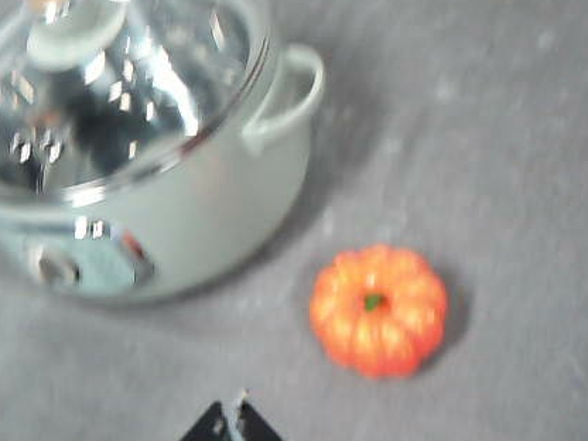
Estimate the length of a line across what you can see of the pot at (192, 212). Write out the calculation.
Real size ≈ 23.5 cm
Opposite edges: (3, 250), (266, 6)
Apparent size = √((266 - 3)² + (250 - 6)²) = 359 px
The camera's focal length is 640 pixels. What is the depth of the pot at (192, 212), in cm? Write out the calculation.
Distance from the camera = focal length × real size / apparent size = 640 × 23.5 / 359 = 41.9 cm
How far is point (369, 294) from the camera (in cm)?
37.6
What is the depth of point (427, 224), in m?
0.451
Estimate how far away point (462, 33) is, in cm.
53.2
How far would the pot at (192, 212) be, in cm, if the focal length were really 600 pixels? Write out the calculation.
Distance from the camera = focal length × real size / apparent size = 600 × 23.5 / 359 = 39.3 cm
